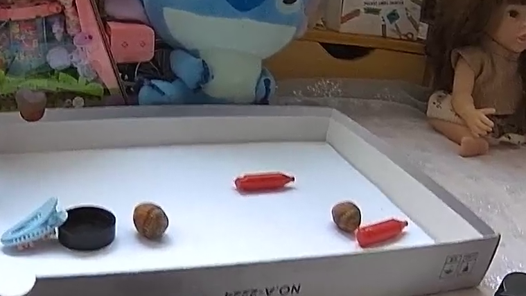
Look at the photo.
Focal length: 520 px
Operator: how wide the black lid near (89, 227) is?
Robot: Roughly 33 millimetres.
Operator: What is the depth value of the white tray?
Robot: It's 399 millimetres away.
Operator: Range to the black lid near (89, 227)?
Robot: The camera is 283 millimetres from the black lid near (89, 227).
